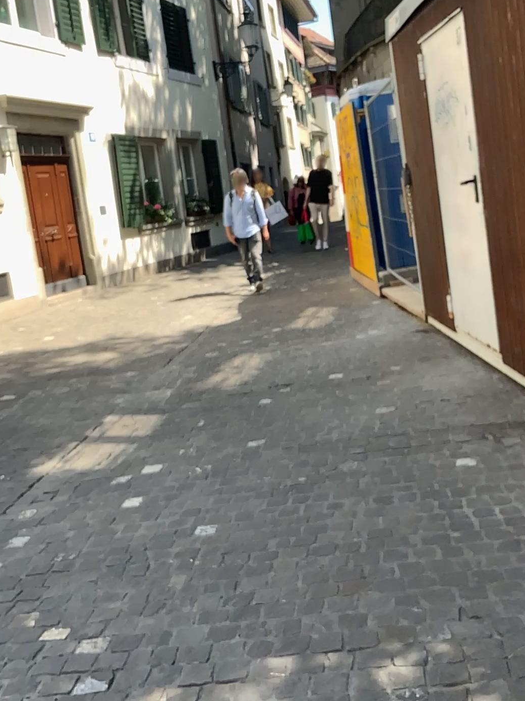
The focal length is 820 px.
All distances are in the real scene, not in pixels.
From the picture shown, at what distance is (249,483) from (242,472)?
0.60ft

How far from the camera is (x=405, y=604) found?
2605 millimetres

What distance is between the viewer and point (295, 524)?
337 cm

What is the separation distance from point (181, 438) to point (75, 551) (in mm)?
1453

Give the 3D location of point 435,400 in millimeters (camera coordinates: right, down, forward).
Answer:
(1004, 289, 4725)

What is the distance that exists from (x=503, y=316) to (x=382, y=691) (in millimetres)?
2881

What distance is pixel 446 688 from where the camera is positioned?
2161 mm

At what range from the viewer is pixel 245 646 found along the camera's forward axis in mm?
2541

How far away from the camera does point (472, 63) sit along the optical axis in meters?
4.43

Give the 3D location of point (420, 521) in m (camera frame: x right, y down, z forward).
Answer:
(0.62, 0.67, 3.18)

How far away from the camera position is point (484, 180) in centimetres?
446

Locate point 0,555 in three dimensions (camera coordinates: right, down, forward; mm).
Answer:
(-1121, 876, 3574)

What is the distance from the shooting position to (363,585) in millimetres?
2776

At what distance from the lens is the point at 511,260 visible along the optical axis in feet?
14.1

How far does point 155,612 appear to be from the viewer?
2.84 m
